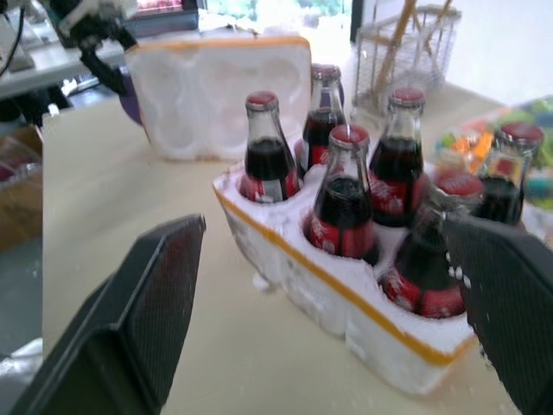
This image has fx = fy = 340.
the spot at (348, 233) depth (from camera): 0.255 m
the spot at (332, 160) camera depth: 0.243 m
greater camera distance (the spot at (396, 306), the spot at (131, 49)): The spot at (131, 49)
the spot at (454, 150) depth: 0.465 m
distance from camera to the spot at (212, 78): 0.469 m
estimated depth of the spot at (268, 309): 0.338 m
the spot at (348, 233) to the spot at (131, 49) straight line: 0.391 m
